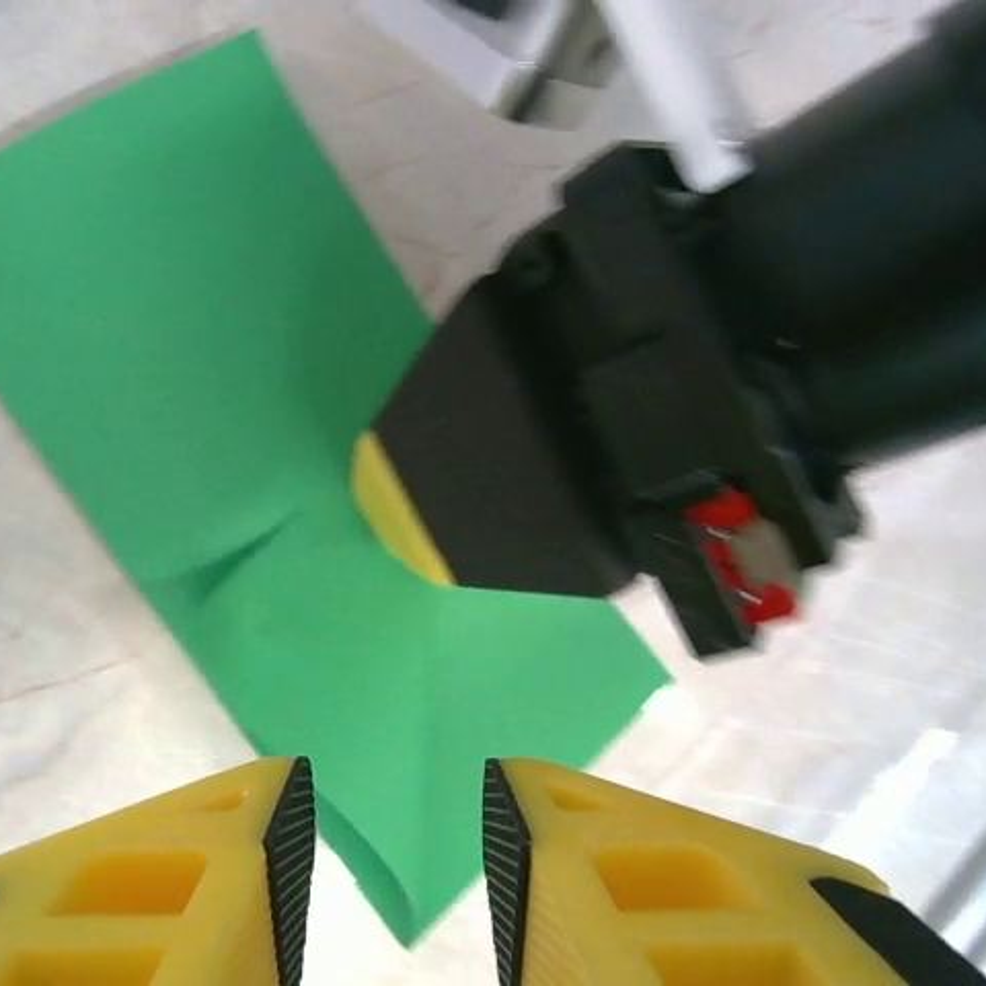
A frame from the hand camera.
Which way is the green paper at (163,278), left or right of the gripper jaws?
Left

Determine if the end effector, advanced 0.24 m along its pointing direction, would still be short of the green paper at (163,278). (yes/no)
No

